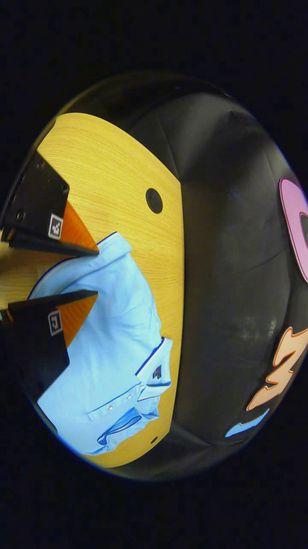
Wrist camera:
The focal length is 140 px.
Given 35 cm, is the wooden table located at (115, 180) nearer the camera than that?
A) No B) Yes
B
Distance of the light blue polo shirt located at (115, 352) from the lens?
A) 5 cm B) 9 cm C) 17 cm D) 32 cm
C
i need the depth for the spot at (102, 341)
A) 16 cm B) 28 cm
A
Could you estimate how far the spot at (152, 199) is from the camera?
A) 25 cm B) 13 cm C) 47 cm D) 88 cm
A
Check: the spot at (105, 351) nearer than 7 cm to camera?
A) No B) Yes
A
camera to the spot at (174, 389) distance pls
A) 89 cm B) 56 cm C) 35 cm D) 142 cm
C
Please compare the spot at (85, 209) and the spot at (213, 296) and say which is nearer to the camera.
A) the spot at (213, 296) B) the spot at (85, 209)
B
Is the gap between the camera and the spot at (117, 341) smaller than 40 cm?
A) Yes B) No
A
